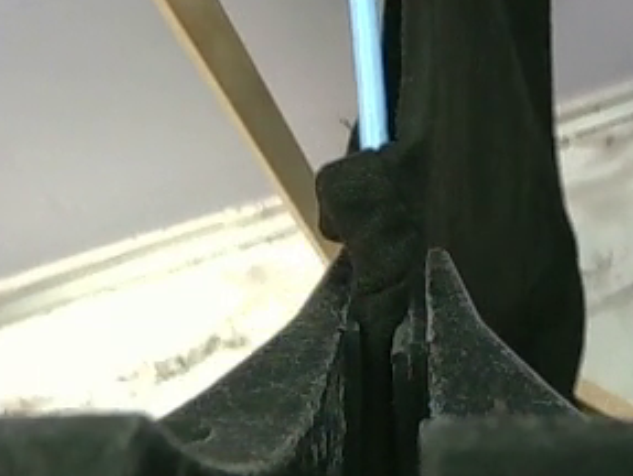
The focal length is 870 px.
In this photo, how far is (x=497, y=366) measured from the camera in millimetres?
92

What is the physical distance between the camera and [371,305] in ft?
0.378

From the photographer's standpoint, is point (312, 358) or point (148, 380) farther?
point (148, 380)

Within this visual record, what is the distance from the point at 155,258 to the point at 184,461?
66.2 cm

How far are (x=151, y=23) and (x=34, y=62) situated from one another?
2.98 inches

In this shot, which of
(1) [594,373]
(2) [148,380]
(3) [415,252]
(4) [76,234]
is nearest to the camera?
(3) [415,252]

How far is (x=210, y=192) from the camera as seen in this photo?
67.9cm

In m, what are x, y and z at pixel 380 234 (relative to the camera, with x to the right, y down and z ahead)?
(0.010, -0.001, 0.138)

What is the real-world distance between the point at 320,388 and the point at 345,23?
492mm

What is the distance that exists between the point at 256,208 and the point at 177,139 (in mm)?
94

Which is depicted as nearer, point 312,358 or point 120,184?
point 312,358

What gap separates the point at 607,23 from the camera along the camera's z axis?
59.6cm

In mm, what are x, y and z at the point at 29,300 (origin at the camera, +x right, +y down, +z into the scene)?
(-217, 46, 705)

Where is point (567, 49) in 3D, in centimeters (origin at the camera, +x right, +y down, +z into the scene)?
(18.4, -13.8, 61.1)

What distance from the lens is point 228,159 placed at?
2.133ft

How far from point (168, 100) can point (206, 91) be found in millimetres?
26

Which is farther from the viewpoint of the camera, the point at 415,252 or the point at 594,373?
the point at 594,373

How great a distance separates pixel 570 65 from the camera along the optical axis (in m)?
0.625

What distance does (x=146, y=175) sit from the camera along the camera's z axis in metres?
0.650

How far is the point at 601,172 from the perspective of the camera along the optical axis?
2.012 ft

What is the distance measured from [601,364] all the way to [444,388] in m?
0.495

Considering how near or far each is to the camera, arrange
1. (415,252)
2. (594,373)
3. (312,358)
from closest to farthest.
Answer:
1. (312,358)
2. (415,252)
3. (594,373)

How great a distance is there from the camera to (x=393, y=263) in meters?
0.131
